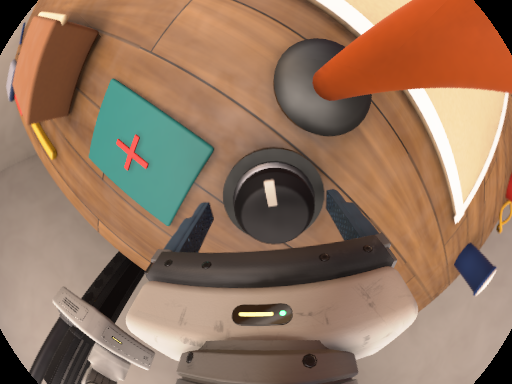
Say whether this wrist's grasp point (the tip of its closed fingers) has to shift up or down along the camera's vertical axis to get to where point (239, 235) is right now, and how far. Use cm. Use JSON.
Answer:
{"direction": "down", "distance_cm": 4.4}

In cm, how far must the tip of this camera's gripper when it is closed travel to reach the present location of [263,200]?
2.1

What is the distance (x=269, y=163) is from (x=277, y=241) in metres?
0.073

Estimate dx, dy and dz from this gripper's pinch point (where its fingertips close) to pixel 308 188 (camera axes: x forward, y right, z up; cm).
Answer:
(-1.4, 3.5, 1.6)

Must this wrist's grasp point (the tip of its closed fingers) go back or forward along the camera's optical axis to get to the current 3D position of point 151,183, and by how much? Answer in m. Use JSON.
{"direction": "forward", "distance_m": 0.026}

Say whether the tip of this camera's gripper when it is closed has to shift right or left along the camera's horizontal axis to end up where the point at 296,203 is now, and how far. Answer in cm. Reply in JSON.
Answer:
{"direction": "right", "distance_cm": 2.2}

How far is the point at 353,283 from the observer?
4.9 cm

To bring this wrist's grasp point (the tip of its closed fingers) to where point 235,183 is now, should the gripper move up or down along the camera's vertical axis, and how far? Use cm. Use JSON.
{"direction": "up", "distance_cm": 2.1}

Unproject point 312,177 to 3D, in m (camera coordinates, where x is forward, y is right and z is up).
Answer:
(0.168, 0.056, 0.014)

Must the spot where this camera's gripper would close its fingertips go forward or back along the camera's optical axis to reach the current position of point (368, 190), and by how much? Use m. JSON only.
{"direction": "forward", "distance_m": 0.022}

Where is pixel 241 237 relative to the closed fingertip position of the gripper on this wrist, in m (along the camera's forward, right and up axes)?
(0.059, -0.030, -0.047)

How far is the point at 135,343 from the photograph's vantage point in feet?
1.011

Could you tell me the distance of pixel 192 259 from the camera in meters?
0.074

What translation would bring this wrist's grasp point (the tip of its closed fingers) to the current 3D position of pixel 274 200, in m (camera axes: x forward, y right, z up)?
(-0.025, 0.003, 0.006)

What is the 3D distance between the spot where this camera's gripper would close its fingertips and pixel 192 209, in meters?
0.103

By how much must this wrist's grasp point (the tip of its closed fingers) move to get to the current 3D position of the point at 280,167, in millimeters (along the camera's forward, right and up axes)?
(-5, 11, 35)

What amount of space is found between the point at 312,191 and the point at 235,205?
0.249ft

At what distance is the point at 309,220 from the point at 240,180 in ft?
0.245

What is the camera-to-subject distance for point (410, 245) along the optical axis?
0.719 feet

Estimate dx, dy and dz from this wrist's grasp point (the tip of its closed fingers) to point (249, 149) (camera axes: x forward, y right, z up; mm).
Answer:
(12, -18, 56)
